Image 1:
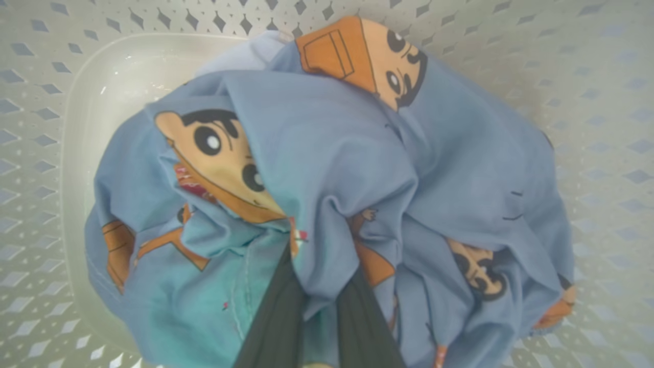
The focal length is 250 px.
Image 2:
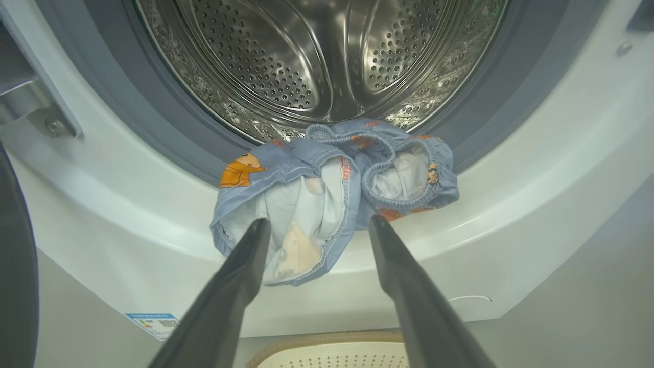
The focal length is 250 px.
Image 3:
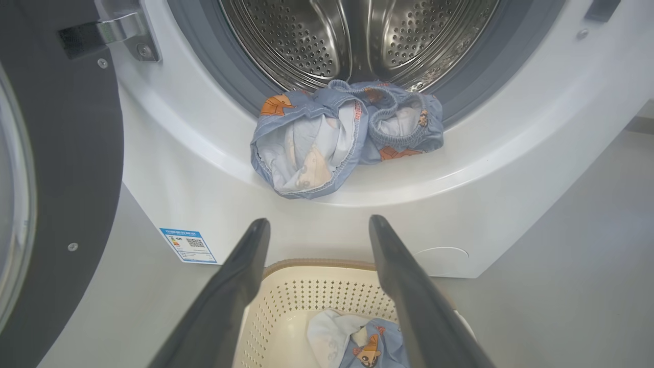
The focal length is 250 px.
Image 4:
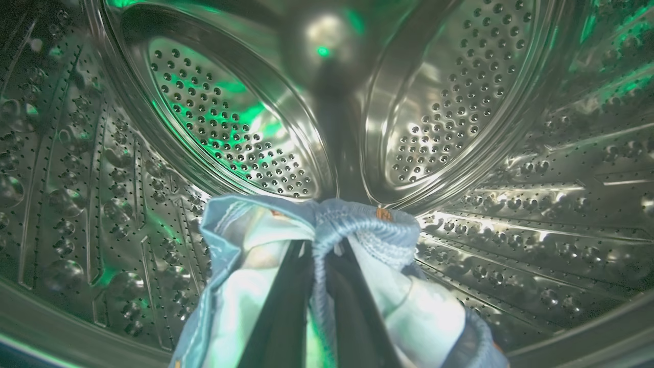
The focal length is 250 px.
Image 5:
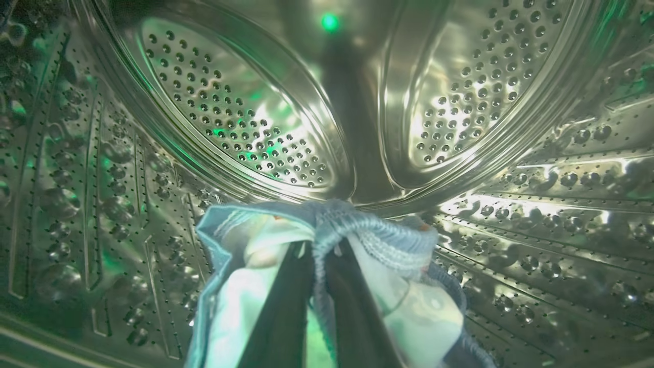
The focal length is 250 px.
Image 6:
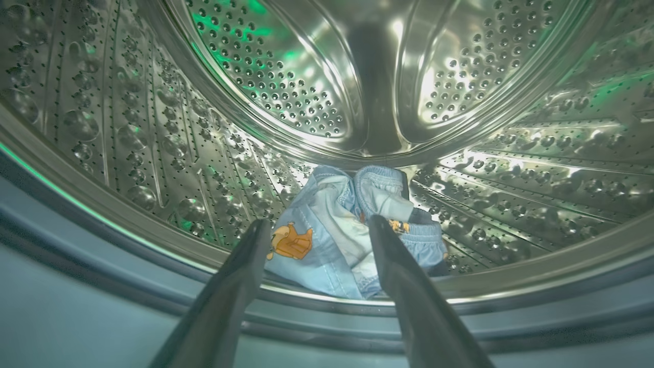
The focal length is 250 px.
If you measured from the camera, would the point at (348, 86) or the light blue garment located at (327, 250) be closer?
The light blue garment located at (327, 250)
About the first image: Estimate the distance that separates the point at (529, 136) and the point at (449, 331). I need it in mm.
77 millimetres
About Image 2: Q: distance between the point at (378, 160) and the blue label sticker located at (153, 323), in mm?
361 millimetres
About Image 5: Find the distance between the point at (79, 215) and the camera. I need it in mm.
198 millimetres
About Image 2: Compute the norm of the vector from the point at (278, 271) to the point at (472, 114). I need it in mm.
195 millimetres
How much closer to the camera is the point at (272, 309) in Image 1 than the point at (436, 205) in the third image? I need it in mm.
272 millimetres
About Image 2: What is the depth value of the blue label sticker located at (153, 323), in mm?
329 millimetres
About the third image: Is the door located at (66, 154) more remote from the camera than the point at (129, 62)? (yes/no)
No
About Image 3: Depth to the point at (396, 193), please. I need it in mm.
328 millimetres
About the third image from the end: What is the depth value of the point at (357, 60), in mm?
288 millimetres
